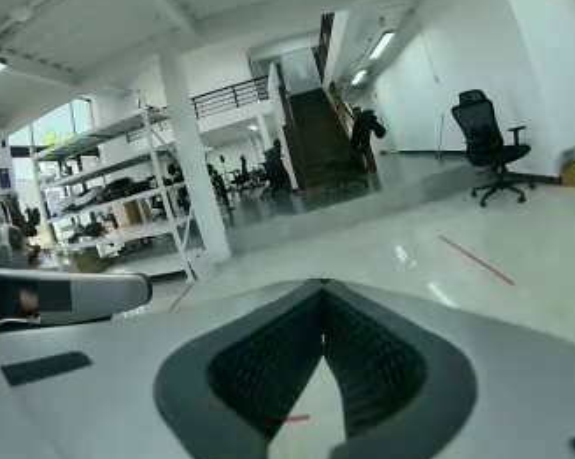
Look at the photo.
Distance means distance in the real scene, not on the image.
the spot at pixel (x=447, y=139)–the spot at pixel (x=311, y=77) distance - 10.1 feet.
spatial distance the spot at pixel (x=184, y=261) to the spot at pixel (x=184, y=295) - 1.3 feet.
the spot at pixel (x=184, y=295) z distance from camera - 8.3 feet.
